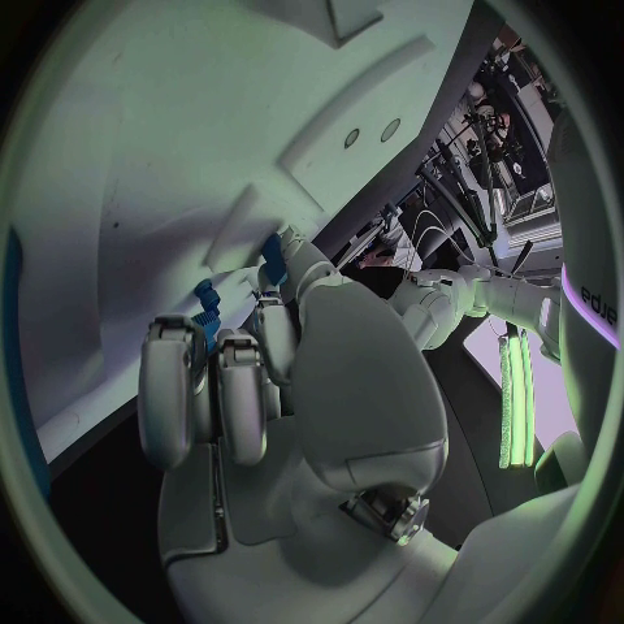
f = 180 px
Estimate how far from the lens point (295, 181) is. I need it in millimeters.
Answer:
101 mm
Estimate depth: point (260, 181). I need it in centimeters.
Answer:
8.0 cm
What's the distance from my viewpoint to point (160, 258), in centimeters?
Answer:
6.4 cm
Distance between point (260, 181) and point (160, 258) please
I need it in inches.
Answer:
2.3 in
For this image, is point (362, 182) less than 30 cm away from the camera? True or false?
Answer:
True
